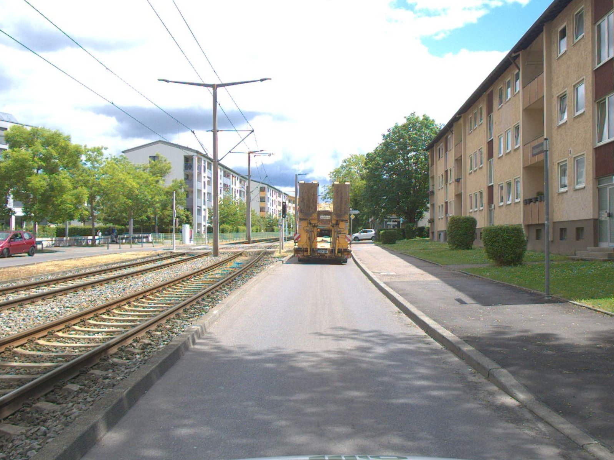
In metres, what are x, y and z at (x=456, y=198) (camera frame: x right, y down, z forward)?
(12.34, -2.48, 50.58)

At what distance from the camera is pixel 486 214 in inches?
1573

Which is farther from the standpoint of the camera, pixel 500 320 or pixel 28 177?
pixel 28 177

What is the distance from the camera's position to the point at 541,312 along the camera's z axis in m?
9.98

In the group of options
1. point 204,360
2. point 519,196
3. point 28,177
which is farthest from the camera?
point 28,177

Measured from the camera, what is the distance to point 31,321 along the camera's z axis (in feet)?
35.1

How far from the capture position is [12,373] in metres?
7.13

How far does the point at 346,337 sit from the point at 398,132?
2481 inches

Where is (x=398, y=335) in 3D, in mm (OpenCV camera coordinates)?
(1324, 1459, 8953)

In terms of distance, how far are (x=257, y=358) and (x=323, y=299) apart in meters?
6.26

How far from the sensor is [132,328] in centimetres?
1024

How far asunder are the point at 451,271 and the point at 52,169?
3242 cm

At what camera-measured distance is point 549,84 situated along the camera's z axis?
27.1 metres

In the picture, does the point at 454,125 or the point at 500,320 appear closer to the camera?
the point at 500,320

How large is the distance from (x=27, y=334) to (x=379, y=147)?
67.8 m

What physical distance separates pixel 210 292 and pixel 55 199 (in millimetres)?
31228

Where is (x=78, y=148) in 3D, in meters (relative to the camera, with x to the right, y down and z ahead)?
(-14.93, -5.06, 40.93)

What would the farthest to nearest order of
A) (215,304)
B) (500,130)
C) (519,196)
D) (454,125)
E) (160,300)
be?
(454,125) → (500,130) → (519,196) → (160,300) → (215,304)

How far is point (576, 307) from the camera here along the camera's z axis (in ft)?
33.9

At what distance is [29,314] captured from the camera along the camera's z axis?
11.4 m

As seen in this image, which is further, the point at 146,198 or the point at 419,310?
the point at 146,198

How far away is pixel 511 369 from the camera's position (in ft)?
20.5

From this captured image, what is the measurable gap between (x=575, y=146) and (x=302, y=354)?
67.9ft
